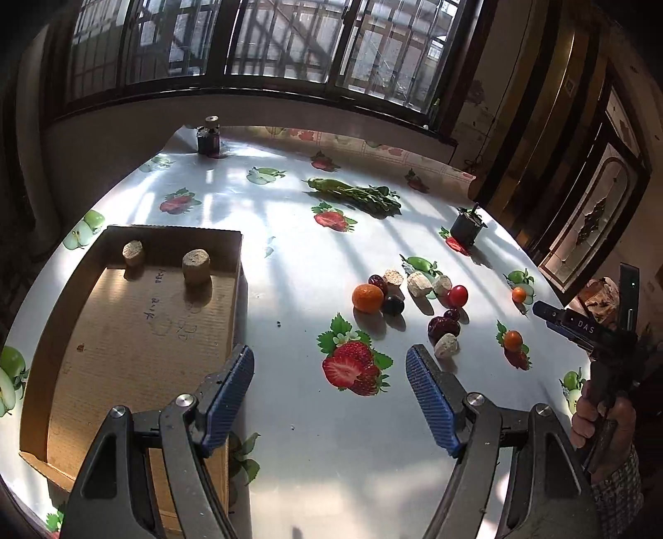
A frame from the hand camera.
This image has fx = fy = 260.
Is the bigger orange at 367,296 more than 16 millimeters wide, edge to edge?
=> Yes
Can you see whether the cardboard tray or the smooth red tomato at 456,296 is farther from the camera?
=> smooth red tomato
